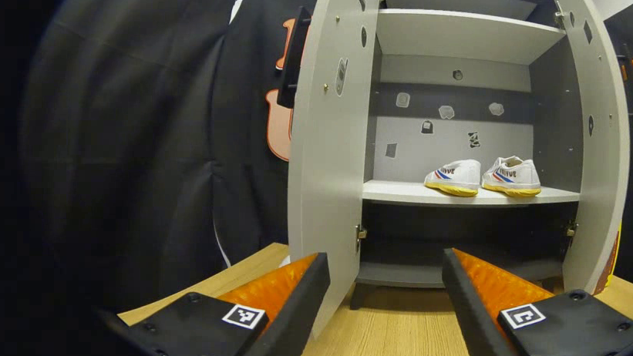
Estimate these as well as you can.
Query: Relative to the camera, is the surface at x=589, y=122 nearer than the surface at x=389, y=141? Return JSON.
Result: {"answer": true}
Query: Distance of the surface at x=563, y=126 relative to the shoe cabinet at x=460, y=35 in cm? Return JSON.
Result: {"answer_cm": 38.4}
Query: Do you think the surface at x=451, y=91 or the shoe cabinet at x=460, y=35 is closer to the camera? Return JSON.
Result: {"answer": "shoe cabinet at x=460, y=35"}
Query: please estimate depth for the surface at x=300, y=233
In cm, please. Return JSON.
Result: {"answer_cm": 23.1}
